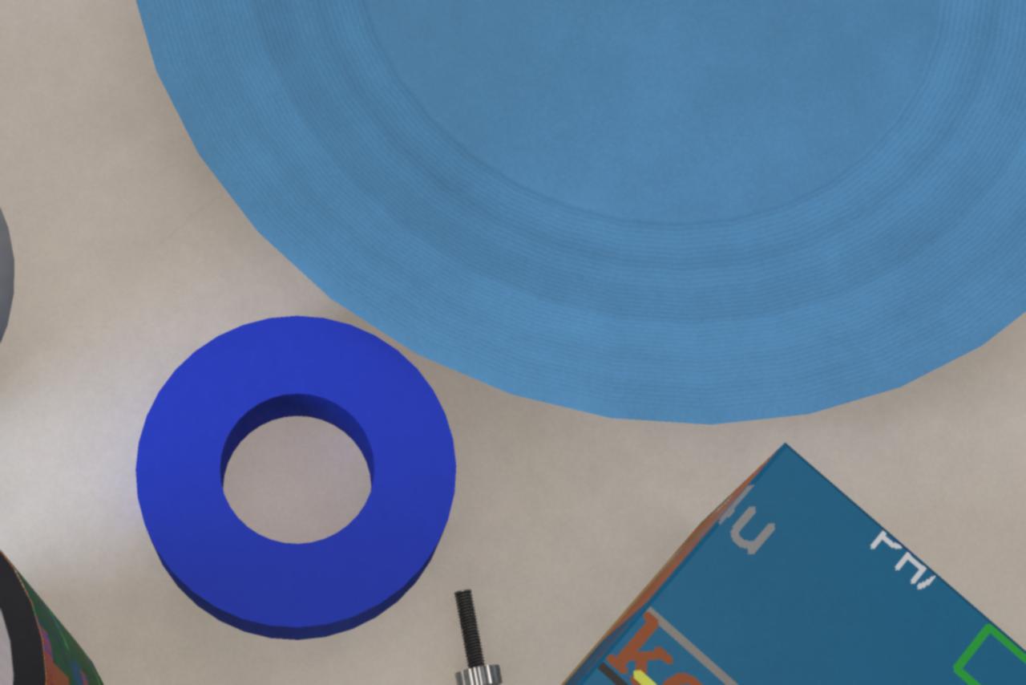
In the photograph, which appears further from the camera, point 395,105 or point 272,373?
point 395,105

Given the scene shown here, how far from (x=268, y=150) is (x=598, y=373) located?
87mm

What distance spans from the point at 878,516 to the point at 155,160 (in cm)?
18.2

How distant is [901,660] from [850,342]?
0.10 m

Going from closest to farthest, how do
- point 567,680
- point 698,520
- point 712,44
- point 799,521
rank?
point 799,521 → point 567,680 → point 698,520 → point 712,44

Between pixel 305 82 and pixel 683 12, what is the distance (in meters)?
0.09

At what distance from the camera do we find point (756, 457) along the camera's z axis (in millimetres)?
421

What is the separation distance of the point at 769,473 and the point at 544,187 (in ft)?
0.38

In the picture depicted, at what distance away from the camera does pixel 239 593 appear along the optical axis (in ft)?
1.25

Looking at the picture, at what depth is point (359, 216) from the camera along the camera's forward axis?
1.346ft

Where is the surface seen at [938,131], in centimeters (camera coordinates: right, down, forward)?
(10.0, -5.0, 44.1)

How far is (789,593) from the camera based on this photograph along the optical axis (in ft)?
1.09

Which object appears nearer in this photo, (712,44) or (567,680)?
(567,680)

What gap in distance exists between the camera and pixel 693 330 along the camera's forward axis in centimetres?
41.2

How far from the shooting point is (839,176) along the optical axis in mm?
438

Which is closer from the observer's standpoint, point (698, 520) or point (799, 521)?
point (799, 521)

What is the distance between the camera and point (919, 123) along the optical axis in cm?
44.3

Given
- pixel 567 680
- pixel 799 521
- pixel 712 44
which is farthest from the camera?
pixel 712 44

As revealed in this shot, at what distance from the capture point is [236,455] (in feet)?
1.34

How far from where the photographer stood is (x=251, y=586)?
0.38 m

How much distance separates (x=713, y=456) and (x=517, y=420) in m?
0.04

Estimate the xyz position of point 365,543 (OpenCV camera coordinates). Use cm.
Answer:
(-3.0, 4.1, 38.6)

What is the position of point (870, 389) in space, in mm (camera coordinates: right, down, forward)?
(77, 10, 405)
